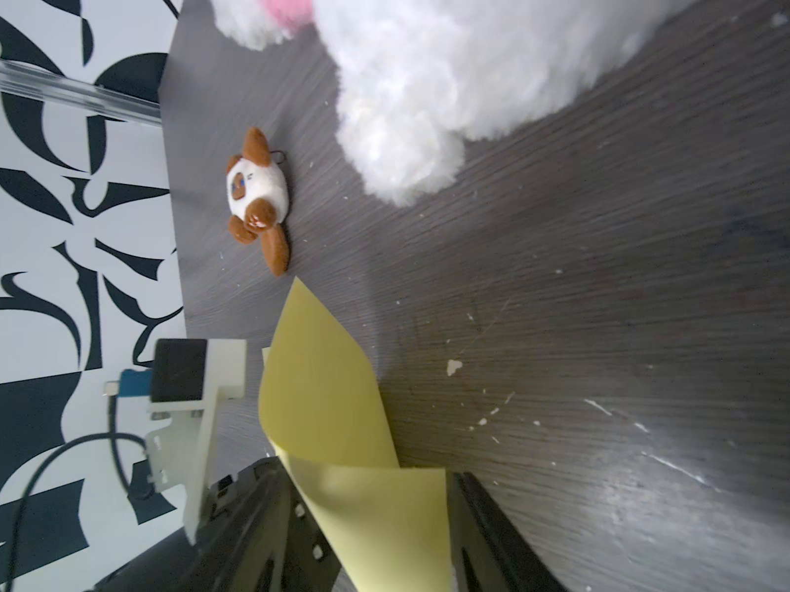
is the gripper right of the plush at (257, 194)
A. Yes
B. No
A. Yes
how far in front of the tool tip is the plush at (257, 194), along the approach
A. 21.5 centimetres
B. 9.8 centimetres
A. 21.5 centimetres
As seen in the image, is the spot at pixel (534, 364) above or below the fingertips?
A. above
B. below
A. above
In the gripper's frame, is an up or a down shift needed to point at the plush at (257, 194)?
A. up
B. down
A. up
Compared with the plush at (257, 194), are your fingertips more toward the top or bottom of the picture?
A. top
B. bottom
B. bottom
